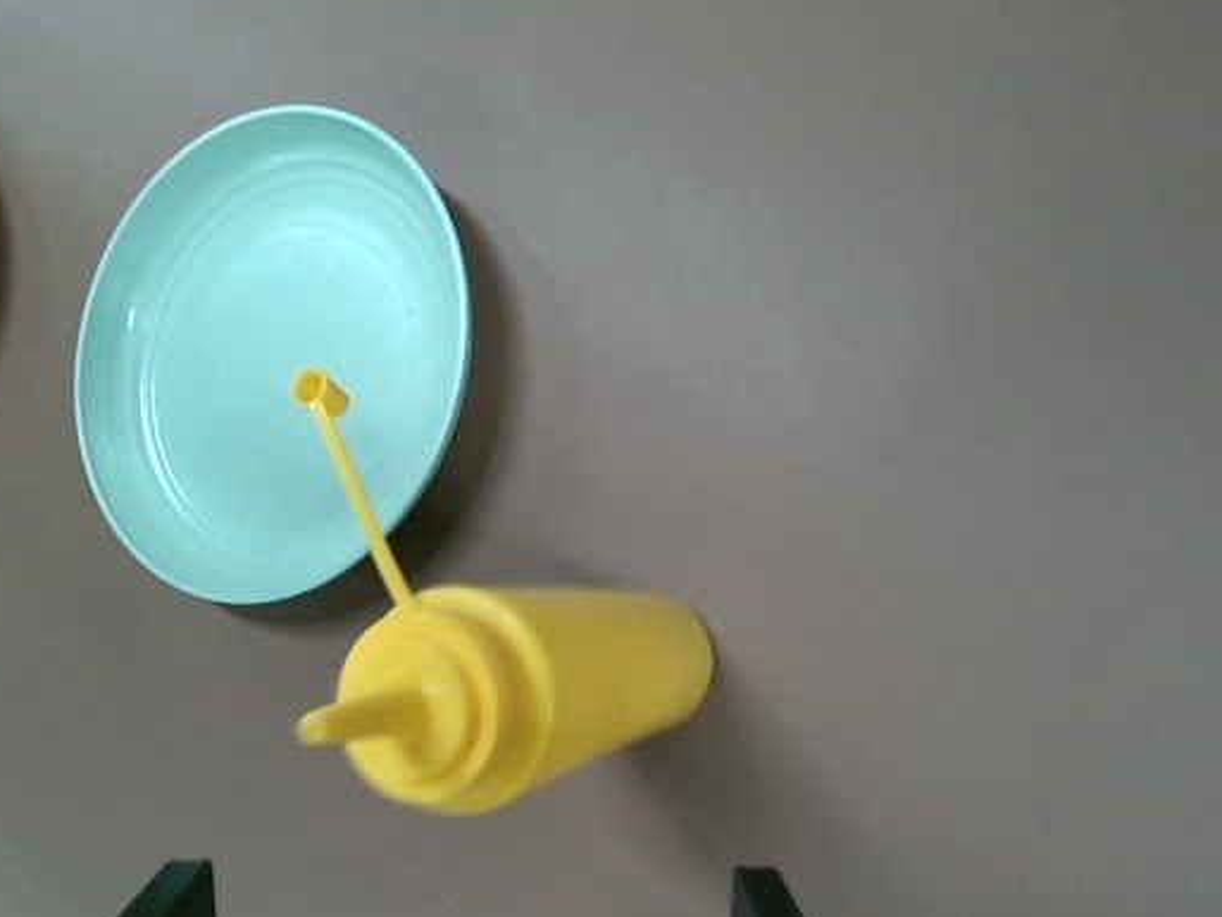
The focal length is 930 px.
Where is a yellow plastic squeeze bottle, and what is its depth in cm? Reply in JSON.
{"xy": [479, 691], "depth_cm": 18.9}
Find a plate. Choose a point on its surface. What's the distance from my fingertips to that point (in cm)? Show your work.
Where the fingertips would meet: at (481, 890), depth ≈ 16.4 cm
Plate: at (289, 246), depth ≈ 38.5 cm
Forward = object depth − fingertip depth = 38.5 − 16.4 = 22.1 cm
Right of the fingertips ≈ -9.5 cm
Down from the fingertips ≈ -18.9 cm
Total distance = √(forward² + right² + down²) = √(22.1² + (-9.5)² + (-18.9)²) = 30.6 cm
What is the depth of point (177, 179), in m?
0.390
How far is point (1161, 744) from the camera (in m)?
0.253
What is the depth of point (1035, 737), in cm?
26.5
